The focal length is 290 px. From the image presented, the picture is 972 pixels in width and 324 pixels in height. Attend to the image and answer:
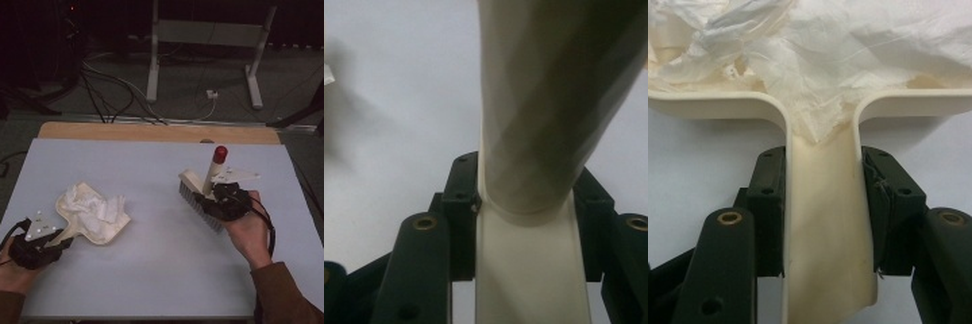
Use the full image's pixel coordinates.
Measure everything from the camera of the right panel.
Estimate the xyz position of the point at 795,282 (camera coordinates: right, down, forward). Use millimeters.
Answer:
(-4, 36, 87)

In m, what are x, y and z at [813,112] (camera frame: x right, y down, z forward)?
(0.001, -0.019, 0.113)

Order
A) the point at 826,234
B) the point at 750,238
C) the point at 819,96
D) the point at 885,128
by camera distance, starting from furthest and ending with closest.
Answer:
1. the point at 885,128
2. the point at 819,96
3. the point at 826,234
4. the point at 750,238

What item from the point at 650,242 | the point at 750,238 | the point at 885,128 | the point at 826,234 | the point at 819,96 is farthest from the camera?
the point at 885,128

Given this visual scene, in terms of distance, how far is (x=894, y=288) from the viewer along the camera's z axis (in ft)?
0.407

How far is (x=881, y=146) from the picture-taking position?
15.7 centimetres

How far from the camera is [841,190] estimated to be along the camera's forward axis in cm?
9.8

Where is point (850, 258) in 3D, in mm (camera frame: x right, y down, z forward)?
(12, 29, 88)

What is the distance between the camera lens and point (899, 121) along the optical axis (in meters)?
0.163

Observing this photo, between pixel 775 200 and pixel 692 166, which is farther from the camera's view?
pixel 692 166

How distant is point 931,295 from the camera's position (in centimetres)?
6.6

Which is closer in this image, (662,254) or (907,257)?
(907,257)

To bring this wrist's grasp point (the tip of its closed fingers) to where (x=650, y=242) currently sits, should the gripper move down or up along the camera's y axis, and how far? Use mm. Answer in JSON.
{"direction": "down", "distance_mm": 31}

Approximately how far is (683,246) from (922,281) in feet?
0.354

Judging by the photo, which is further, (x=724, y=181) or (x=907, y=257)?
(x=724, y=181)

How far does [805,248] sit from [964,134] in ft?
0.377

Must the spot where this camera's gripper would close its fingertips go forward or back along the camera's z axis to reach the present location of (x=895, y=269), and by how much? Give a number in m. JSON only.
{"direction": "back", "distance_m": 0.037}

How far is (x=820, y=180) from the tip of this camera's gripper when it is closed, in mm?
12

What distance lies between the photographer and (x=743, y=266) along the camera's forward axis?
5.4 cm

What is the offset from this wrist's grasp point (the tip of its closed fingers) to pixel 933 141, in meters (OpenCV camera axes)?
(0.061, -0.019, 0.043)

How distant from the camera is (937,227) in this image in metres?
0.067

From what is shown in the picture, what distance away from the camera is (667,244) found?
135 millimetres

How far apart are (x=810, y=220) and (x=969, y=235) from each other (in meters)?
0.046

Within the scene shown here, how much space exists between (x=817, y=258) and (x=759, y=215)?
0.028 metres

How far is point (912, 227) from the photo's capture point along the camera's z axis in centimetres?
7.3
